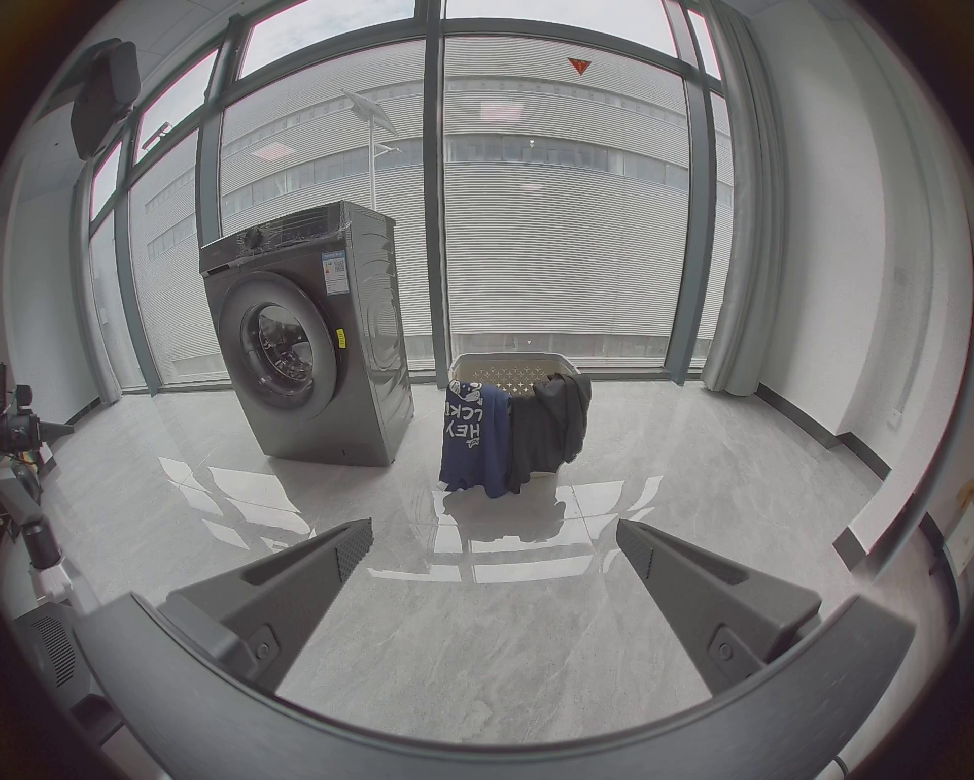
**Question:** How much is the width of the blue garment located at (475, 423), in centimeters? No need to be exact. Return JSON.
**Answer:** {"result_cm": 18}

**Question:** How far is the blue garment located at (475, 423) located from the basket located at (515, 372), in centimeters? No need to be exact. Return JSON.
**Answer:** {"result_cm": 31}

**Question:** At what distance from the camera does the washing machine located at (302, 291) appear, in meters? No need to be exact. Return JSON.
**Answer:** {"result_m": 0.57}

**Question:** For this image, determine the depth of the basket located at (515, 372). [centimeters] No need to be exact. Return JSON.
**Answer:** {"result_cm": 93}

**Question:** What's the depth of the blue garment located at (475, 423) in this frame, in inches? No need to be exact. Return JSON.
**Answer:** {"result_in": 27}

